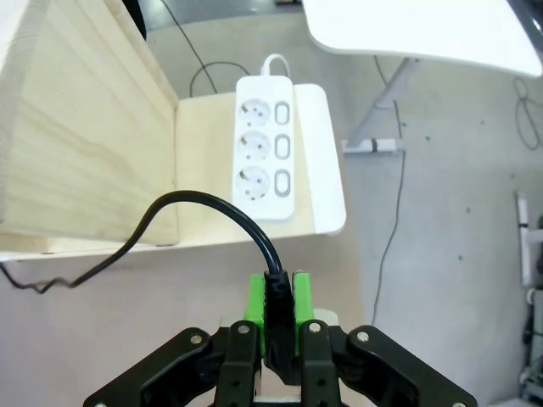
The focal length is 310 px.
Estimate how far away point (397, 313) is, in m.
1.23
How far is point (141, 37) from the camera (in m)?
0.25
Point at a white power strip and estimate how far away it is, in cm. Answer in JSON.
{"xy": [263, 169], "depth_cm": 33.2}
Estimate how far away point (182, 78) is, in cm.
140.4
